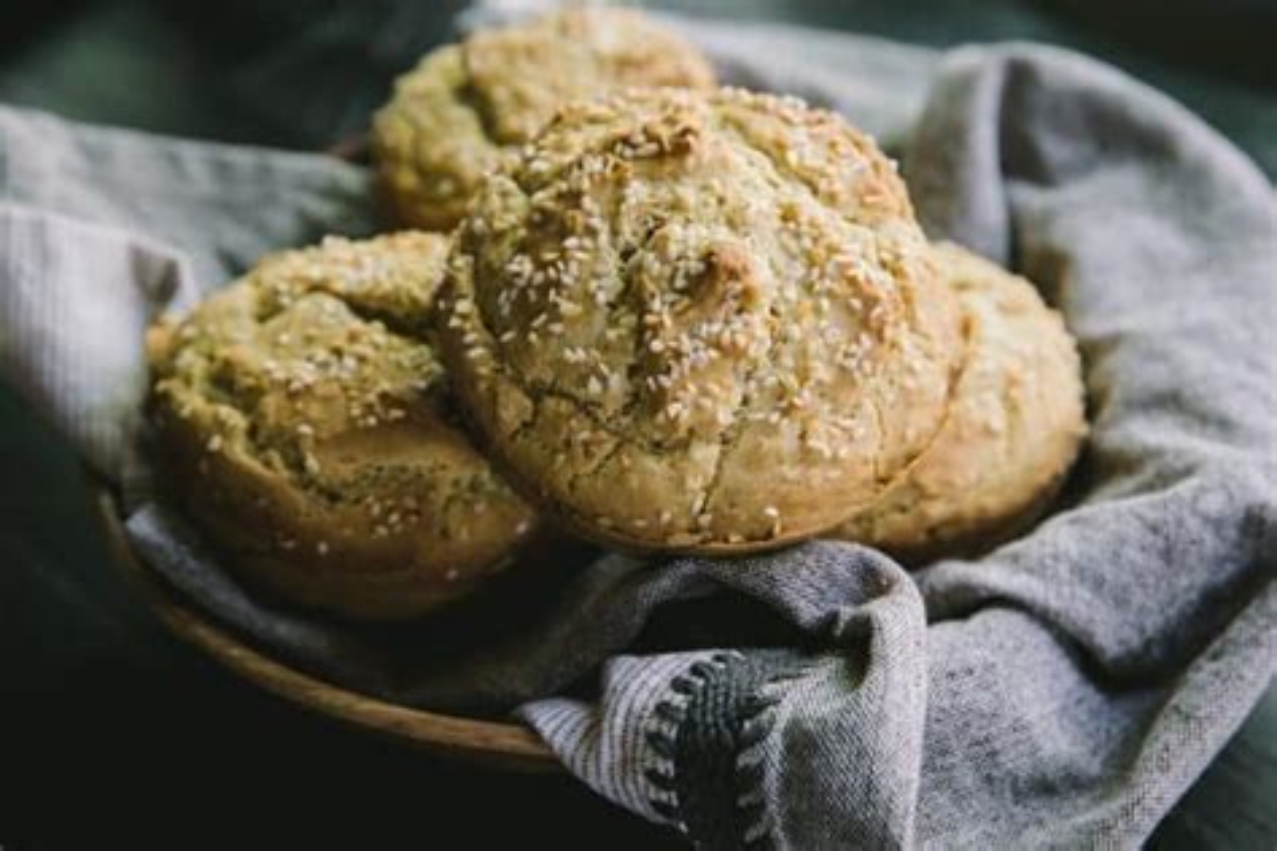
Prompt: How broad is the rustic bread roll located at [699, 321]? A rough figure will do.
Response: I'd say 9 cm.

